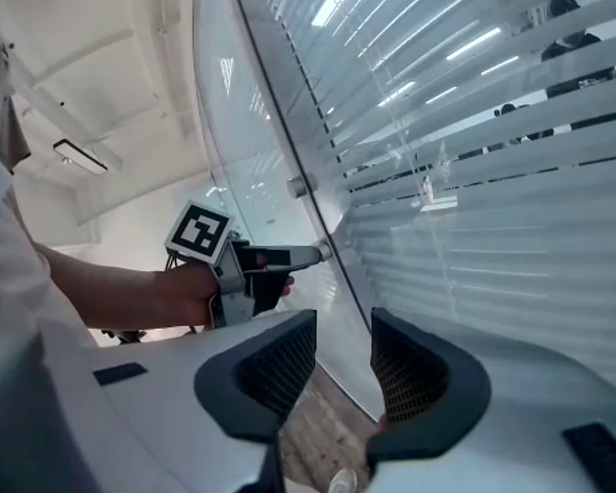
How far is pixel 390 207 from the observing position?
0.681 feet

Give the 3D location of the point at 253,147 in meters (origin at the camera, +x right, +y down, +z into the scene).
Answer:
(-0.149, -0.249, 0.483)

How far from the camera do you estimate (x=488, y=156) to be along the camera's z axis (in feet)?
0.32

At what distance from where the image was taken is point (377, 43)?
116 millimetres

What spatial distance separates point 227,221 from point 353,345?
456mm

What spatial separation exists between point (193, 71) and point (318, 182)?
196.7cm

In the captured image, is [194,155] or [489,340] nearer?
[489,340]

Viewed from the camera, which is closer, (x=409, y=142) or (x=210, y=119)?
(x=409, y=142)

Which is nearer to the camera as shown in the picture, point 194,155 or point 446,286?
point 446,286

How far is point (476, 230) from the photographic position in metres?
0.13

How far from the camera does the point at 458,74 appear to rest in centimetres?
8.1

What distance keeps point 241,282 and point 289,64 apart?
31.3 cm

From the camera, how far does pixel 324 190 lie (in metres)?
0.29

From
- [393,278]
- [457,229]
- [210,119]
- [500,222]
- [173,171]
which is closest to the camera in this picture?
[500,222]

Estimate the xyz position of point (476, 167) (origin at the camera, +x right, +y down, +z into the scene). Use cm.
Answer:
(12.2, -5.4, 10.8)

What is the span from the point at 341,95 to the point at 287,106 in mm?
110

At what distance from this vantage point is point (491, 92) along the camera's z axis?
71 millimetres

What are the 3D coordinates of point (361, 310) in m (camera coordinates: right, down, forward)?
(0.089, 0.112, 0.339)

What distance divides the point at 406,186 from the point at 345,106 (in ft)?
0.39

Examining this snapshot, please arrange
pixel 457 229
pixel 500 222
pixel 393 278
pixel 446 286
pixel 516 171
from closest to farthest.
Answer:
pixel 516 171, pixel 500 222, pixel 457 229, pixel 446 286, pixel 393 278

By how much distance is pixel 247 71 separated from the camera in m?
0.31

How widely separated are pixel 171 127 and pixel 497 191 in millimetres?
4306

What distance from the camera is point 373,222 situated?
246 millimetres
